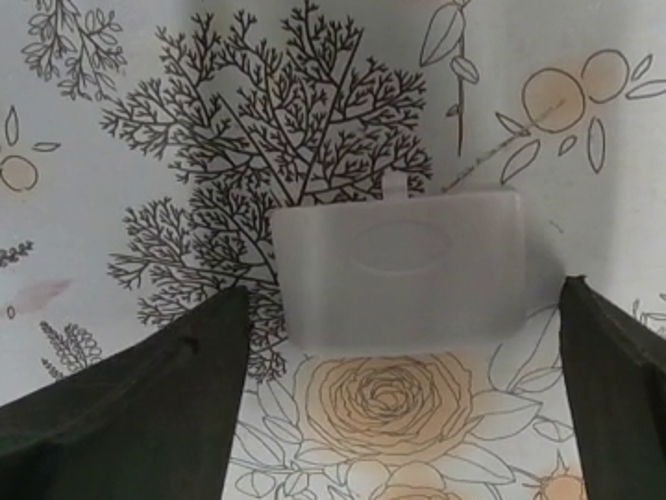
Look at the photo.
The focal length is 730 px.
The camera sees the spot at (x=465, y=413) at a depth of 168 mm.
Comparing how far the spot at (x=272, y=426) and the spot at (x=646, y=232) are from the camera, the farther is the spot at (x=272, y=426).
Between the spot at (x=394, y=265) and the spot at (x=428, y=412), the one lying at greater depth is the spot at (x=428, y=412).
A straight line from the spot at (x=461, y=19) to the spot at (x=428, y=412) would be 90 mm long.
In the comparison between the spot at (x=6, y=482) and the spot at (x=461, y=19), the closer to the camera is the spot at (x=6, y=482).
